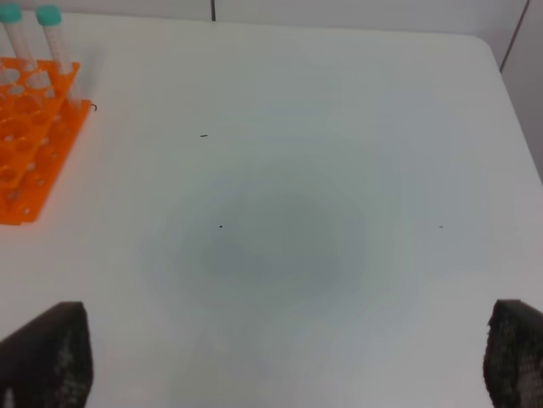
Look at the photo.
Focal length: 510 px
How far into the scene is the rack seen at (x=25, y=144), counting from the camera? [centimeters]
46.1 centimetres

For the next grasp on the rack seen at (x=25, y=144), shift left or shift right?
Left

